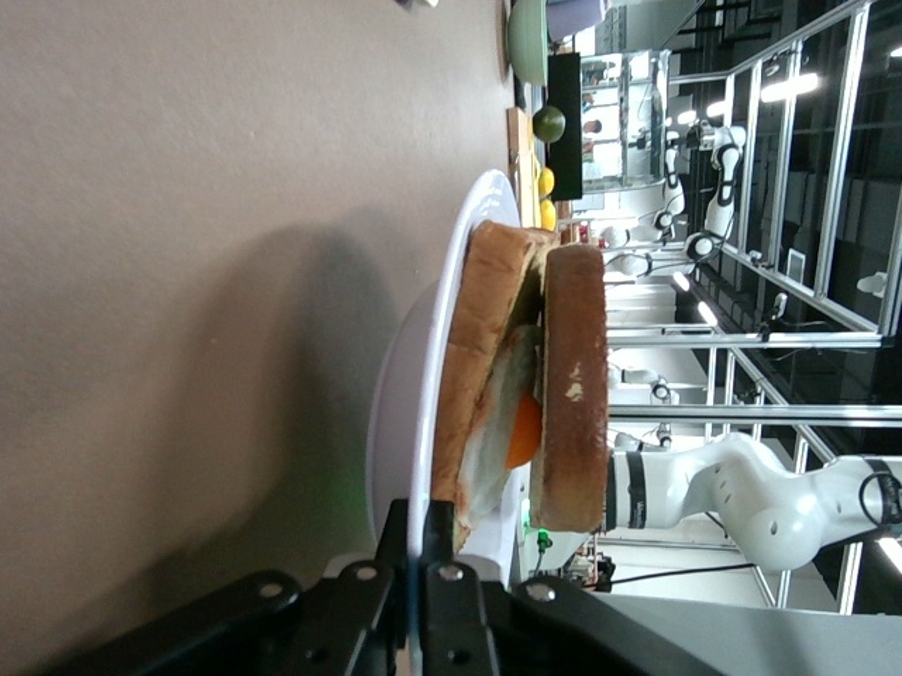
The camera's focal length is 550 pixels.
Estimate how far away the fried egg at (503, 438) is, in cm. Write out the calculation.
Actual size ≈ 6.7 cm
Endpoints: (479, 519), (537, 327)
Size in the image = √((537 − 479)² + (519 − 327)²) = 201 px
Depth = focal length × actual size ÷ size in the image = 550 × 6.7 ÷ 201 = 18.3 cm
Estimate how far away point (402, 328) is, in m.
0.171
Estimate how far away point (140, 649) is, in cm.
9.4
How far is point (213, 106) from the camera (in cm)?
14.7
